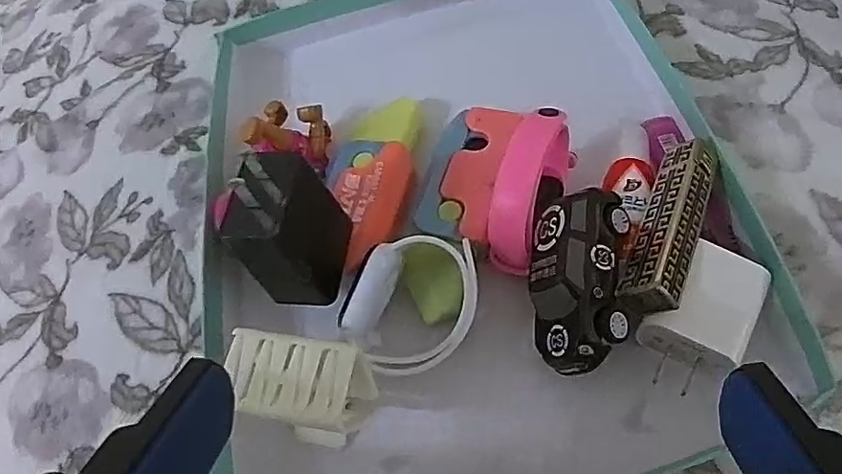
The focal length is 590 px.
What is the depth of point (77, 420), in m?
0.23
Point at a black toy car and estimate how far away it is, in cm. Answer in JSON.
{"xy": [581, 232], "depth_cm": 21.9}
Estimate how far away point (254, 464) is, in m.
0.22
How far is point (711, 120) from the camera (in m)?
0.29
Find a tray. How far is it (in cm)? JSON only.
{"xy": [485, 443], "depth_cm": 21.3}
